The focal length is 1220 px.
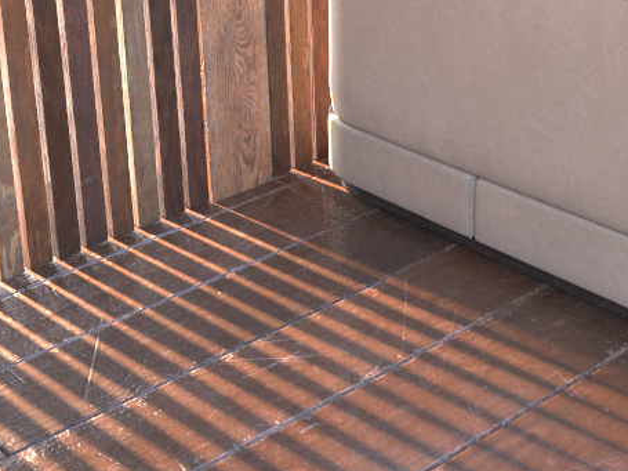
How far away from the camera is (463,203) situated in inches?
140

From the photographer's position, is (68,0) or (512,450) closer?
(512,450)

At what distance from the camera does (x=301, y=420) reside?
2921mm

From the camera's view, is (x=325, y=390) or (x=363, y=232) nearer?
(x=325, y=390)

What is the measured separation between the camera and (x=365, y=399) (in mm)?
2992

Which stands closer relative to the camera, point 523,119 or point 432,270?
point 523,119

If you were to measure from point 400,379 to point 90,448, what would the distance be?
76 centimetres

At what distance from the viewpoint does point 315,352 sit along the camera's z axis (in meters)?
3.17

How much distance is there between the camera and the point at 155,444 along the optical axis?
2846 millimetres

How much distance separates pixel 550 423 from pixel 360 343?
525 mm

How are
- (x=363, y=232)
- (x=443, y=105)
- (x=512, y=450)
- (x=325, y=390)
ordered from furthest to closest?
(x=363, y=232), (x=443, y=105), (x=325, y=390), (x=512, y=450)

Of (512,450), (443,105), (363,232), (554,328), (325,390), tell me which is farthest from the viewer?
(363,232)

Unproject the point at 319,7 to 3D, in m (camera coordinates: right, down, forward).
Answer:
(0.02, -0.74, 3.98)

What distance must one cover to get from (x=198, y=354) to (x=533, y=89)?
110cm

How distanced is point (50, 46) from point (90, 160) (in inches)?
15.4

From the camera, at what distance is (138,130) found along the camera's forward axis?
12.0ft

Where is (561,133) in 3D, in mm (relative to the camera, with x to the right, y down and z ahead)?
(628, -264, 3194)

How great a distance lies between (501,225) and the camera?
3.46 m

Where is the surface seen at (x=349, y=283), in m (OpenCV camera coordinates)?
(0.10, 0.13, 3.47)

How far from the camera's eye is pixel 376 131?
12.3ft

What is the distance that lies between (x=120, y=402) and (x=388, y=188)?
1.18 m

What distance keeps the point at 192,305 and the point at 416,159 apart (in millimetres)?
798

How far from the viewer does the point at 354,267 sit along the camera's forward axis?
140 inches
